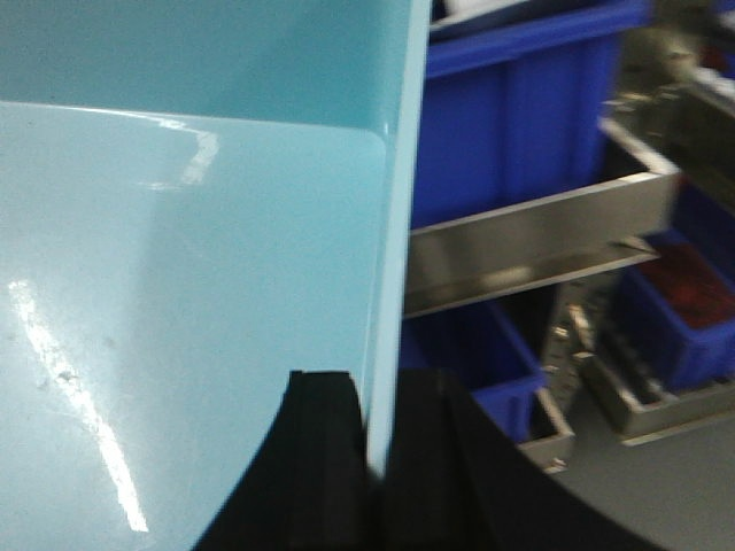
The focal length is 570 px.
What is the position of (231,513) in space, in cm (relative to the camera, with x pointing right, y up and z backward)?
(-1.7, -3.3, -7.3)

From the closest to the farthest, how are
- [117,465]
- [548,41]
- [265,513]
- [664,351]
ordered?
[265,513]
[117,465]
[548,41]
[664,351]

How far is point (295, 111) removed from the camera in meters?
0.230

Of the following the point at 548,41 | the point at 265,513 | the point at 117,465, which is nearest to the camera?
the point at 265,513

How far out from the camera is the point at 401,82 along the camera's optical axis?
0.149m

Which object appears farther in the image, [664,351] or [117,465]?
[664,351]

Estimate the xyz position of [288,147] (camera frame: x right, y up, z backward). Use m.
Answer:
(-0.031, 0.044, -0.229)

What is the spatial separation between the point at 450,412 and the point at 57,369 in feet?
0.535

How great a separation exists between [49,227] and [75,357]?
0.051 m

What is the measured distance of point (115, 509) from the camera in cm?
17.8

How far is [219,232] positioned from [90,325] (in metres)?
0.056

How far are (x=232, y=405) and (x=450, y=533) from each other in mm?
136

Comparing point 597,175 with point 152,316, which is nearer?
point 152,316

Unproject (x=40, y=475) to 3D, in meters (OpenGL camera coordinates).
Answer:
(-0.106, -0.072, -0.186)

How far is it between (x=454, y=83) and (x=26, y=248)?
1.025ft

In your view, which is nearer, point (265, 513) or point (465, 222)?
point (265, 513)

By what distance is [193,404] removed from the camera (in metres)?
0.196

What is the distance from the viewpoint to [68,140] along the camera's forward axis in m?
0.230

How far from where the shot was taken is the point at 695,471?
41.23 inches

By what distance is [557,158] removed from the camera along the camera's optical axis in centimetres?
49.1

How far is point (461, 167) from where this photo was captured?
1.575ft

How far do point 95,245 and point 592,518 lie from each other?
0.654 feet

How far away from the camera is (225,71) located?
0.220m
